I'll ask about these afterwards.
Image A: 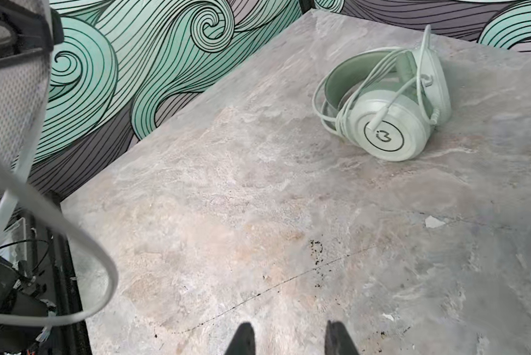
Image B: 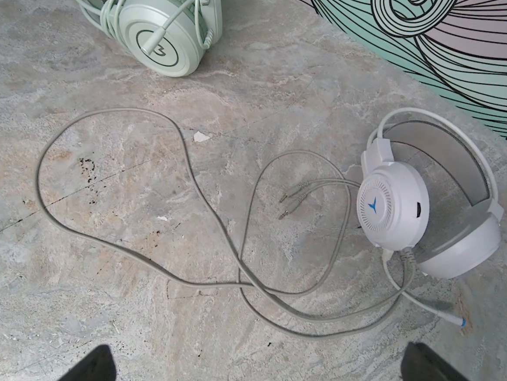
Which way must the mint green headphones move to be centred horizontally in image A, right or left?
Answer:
left
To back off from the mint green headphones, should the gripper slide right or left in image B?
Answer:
right
